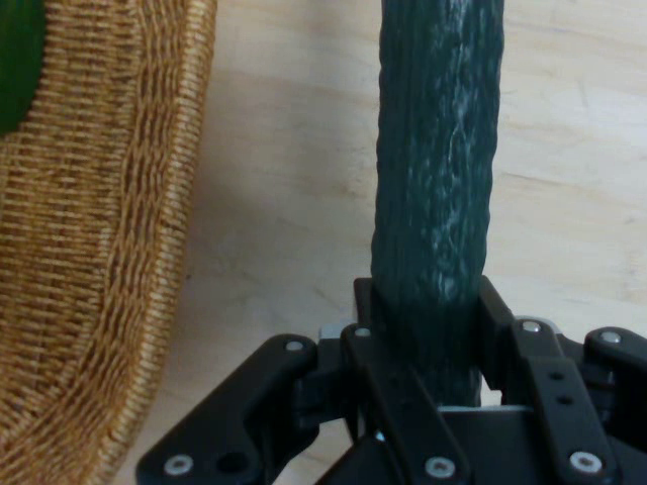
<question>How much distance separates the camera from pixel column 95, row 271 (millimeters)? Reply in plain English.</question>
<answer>Pixel column 95, row 271 appears at a camera distance of 277 mm.</answer>
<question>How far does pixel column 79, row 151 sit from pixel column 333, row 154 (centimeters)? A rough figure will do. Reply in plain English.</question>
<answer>Taking depth into account, pixel column 333, row 154 and pixel column 79, row 151 are 12 cm apart.</answer>
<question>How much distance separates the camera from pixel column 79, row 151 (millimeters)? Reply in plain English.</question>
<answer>Along the camera's viewing axis, pixel column 79, row 151 is 281 mm out.</answer>
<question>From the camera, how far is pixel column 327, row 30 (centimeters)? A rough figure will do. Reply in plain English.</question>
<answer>The distance from the camera to pixel column 327, row 30 is 29 cm.</answer>
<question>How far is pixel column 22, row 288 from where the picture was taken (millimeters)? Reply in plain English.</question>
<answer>Measured from the camera, pixel column 22, row 288 is 277 mm away.</answer>
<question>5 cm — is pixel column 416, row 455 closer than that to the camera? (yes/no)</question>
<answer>no</answer>
